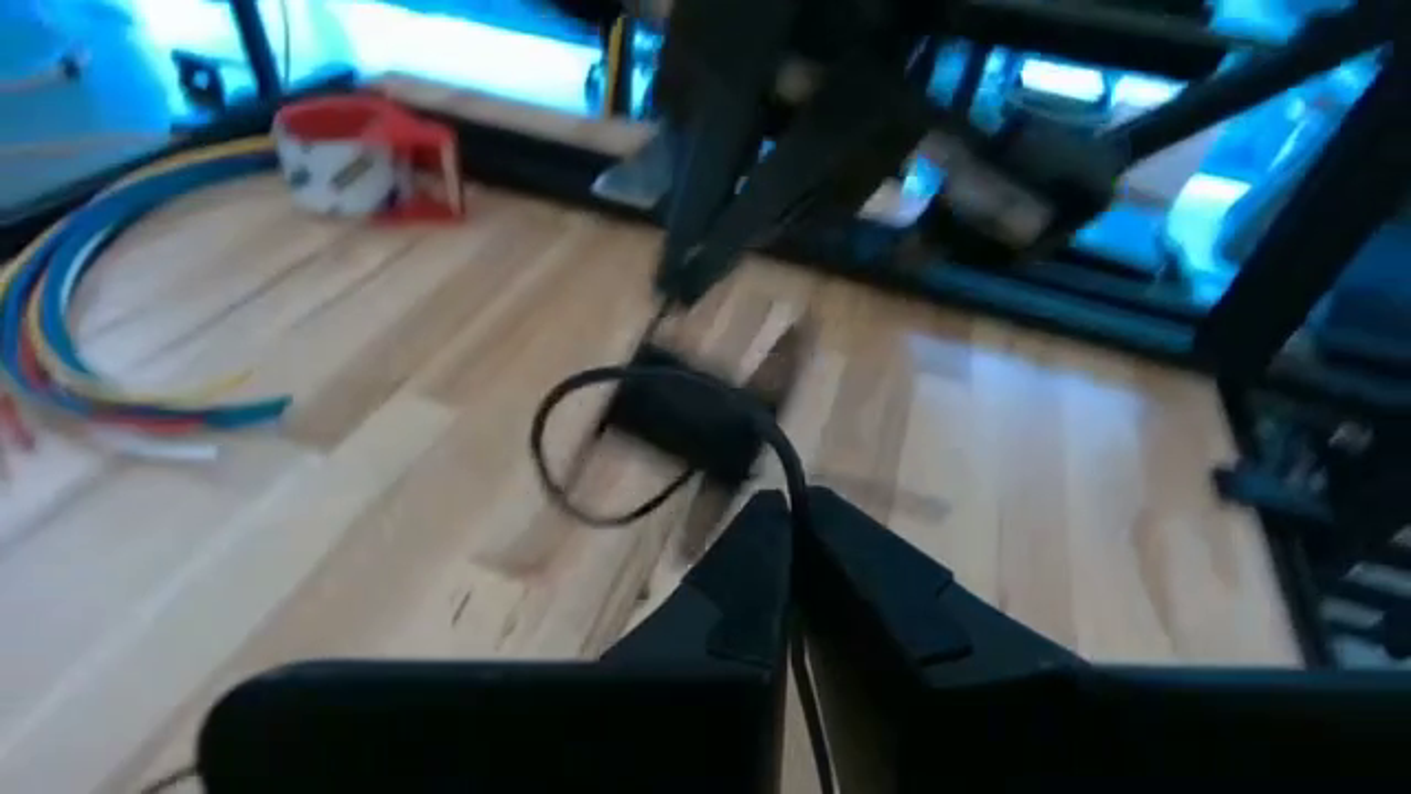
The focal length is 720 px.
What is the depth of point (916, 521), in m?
0.35
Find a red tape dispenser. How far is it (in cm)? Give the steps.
Location: (369, 164)
Edge pixels: (281, 158), (457, 158)
Span in the image = 457 - 281 = 176 px
True span ~ 12.1 cm
Depth = focal length * true span / span in the image = 720 * 12.1 / 176 = 49.5 cm
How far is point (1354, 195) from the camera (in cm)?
37.9
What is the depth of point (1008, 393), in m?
0.44
